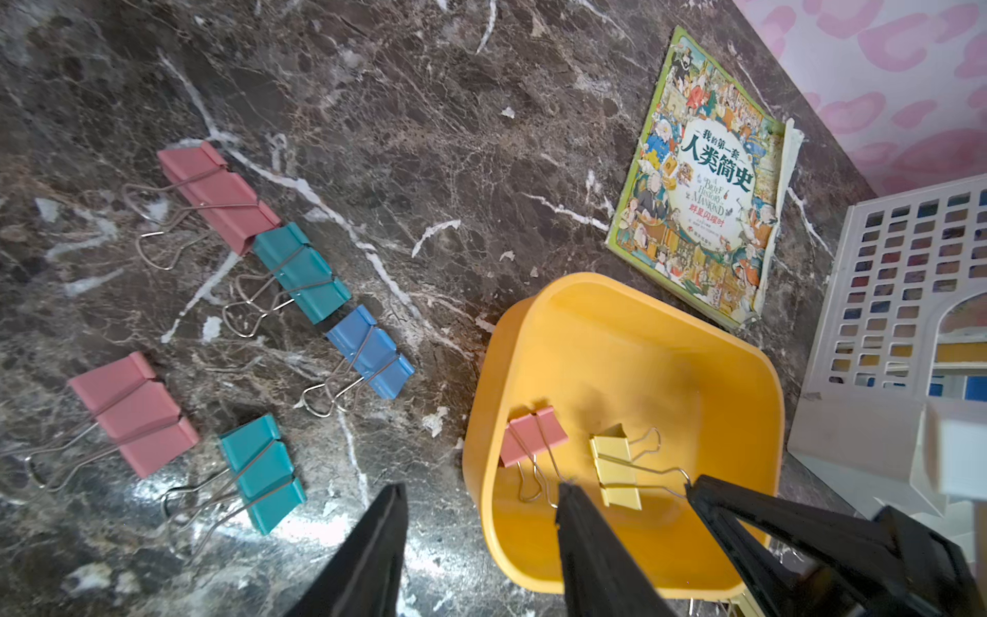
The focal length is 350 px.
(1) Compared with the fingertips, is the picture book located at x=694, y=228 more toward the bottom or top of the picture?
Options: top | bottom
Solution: top
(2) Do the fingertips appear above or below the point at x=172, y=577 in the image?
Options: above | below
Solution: above
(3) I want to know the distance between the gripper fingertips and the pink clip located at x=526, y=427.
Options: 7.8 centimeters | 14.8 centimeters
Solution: 14.8 centimeters
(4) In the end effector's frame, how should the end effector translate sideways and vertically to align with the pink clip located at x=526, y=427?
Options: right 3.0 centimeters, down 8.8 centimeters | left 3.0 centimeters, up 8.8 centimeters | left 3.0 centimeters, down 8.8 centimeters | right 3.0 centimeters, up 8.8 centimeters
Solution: right 3.0 centimeters, down 8.8 centimeters
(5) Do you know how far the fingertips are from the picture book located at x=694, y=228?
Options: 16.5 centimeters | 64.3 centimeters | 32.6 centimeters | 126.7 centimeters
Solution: 32.6 centimeters
